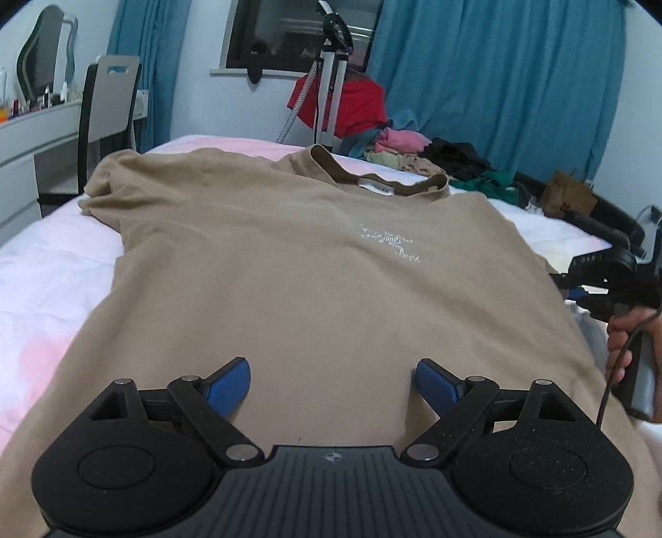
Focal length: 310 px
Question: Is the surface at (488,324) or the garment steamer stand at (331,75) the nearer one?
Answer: The surface at (488,324).

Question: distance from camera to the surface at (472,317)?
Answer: 0.212 metres.

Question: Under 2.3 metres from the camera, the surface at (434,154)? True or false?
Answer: True.

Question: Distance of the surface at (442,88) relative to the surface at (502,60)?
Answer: 0.407 metres.

